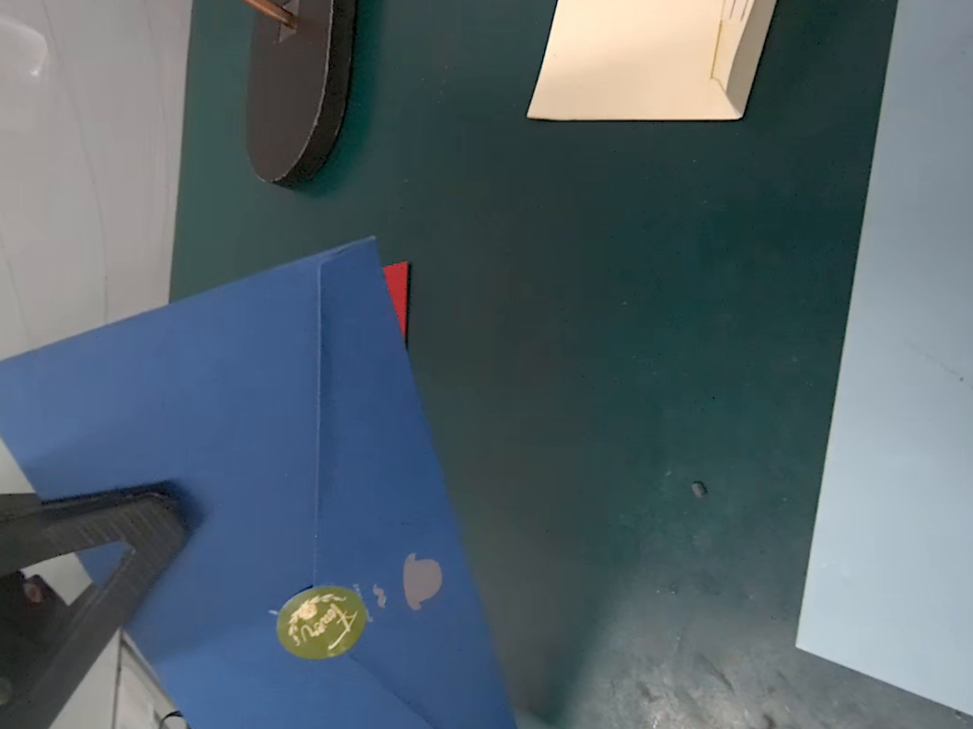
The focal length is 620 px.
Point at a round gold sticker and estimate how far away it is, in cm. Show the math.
Position in the image: (319, 622)
Edges: (277, 623), (367, 623)
Apparent span = 367 - 277 = 90 px
Physical span ≈ 3.3 cm
Depth = focal length · physical span / apparent span = 620 · 3.3 / 90 = 22.7 cm
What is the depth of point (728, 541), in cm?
22.3
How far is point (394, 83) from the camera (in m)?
0.387
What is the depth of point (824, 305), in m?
0.199
